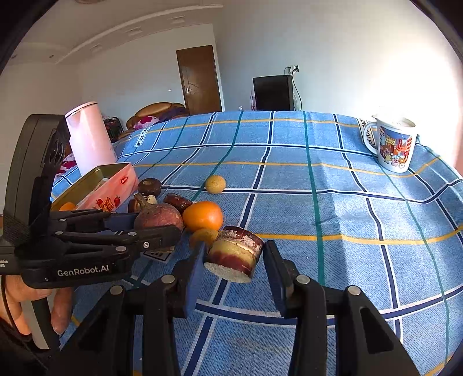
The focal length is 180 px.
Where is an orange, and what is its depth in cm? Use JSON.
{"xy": [203, 214], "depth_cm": 16.8}
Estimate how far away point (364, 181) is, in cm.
22.0
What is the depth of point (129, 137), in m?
0.516
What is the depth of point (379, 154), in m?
0.257
